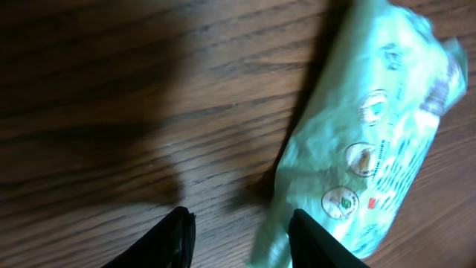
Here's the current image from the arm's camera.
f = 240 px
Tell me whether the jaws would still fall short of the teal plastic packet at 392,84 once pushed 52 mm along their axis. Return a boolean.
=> False
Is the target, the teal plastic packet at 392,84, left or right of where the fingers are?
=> Right.
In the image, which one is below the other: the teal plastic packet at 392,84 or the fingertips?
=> The fingertips.
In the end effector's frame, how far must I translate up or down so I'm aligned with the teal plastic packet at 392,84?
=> 49 mm up.
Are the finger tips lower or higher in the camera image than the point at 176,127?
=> Lower.
